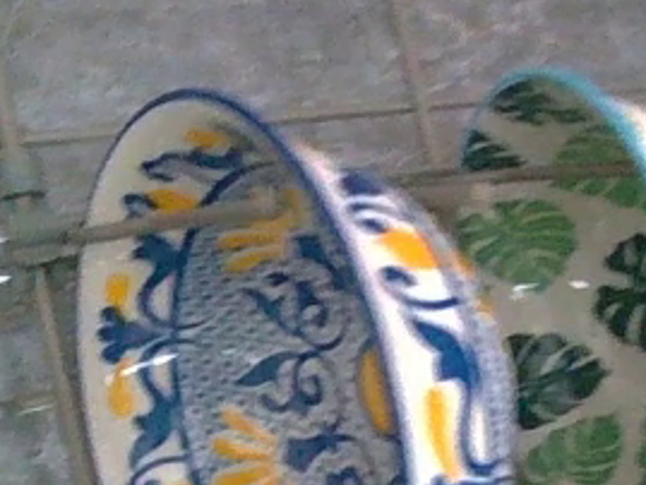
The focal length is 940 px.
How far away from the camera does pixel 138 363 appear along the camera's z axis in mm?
223

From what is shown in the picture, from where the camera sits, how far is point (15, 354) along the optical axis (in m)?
0.24

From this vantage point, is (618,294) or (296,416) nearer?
(296,416)

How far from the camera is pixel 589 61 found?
341mm

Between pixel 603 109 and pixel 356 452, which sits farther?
pixel 356 452

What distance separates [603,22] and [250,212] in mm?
206

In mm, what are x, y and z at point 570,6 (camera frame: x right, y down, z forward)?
(92, -87, 343)

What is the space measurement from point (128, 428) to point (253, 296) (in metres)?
0.04

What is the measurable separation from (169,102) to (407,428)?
0.08 meters

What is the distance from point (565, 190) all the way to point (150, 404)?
120 millimetres

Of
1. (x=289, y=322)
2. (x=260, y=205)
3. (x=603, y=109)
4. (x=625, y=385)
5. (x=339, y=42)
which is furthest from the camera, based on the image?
(x=339, y=42)

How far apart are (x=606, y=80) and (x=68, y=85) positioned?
0.19 metres

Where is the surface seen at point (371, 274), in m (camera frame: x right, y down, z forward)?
(0.007, 0.005, 0.136)

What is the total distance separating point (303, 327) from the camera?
0.22m

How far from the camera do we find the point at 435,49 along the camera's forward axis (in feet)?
1.03

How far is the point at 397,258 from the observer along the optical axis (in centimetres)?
14.6

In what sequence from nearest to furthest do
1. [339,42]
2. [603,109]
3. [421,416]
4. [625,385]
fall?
[421,416], [603,109], [625,385], [339,42]

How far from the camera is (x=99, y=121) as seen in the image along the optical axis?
264mm

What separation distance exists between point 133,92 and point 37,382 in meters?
0.08

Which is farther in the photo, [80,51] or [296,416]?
[80,51]

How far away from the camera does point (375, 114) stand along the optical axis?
0.982 ft

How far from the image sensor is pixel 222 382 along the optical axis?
22.8cm

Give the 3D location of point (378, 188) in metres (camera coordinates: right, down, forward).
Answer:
(0.010, -0.009, 0.162)
